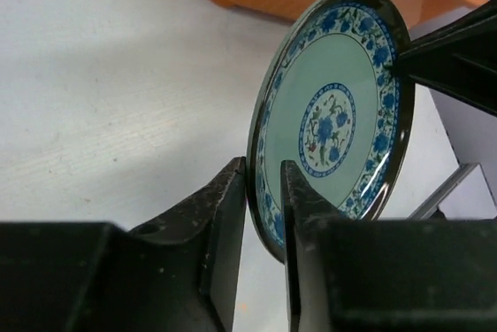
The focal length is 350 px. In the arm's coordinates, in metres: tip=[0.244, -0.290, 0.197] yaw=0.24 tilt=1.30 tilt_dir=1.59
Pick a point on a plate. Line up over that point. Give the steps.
Plate: at (332, 111)
Spot straight below the gripper: (263, 167)
Error right in the picture ~ 0.056 m
Error up in the picture ~ 0.043 m
Picture right, in the arm's axes = (cos(yaw), sin(yaw)) = (cos(0.24), sin(0.24)) = (0.971, 0.238)
Picture up, in the arm's axes = (-sin(yaw), cos(yaw)) = (-0.238, 0.971)
Move = error right * picture right + error up * picture up = 0.056 * (0.971, 0.238) + 0.043 * (-0.238, 0.971) = (0.044, 0.055) m
Target = tip + move = (0.244, -0.290) + (0.044, 0.055) = (0.288, -0.235) m
Length of the move = sqrt(0.044**2 + 0.055**2) = 0.070 m
Lined up to begin with (within 0.02 m)? 0.070 >= 0.02, so no
